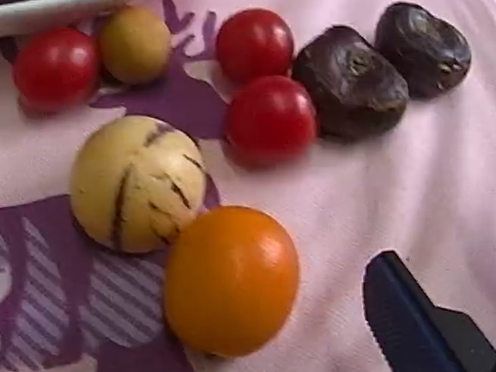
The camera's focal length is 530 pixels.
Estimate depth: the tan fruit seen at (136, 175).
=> 14.1cm
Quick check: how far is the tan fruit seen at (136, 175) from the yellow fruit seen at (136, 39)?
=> 6.1cm
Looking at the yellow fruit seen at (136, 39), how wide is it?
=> 2.5cm
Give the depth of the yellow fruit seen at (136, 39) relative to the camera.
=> 18.4cm
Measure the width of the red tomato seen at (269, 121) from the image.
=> 3.0cm
